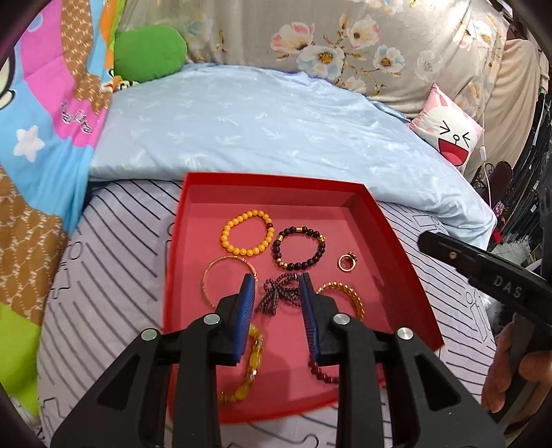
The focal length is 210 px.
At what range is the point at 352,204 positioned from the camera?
1.002ft

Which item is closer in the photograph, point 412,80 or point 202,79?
point 202,79

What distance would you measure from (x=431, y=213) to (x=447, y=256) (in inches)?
13.82

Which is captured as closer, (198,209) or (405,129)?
(198,209)

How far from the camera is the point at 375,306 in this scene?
0.209m

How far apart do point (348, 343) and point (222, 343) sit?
0.045 metres

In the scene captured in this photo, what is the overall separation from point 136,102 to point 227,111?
254mm

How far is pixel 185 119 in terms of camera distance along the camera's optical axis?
34.1 centimetres

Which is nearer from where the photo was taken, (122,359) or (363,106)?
(122,359)

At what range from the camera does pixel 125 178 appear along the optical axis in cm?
24.6

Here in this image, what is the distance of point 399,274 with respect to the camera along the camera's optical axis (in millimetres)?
211

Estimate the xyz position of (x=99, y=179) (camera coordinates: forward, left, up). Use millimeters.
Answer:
(230, 264, 67)

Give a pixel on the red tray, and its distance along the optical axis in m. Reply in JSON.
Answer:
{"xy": [174, 275], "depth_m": 0.159}

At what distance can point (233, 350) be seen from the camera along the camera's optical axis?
0.065 m

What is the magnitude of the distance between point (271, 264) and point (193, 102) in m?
0.420

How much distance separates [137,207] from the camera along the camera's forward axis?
23.4cm

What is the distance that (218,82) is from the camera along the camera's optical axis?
56.3 cm

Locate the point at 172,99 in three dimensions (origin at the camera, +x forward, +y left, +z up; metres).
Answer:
(0.406, 0.251, 0.302)
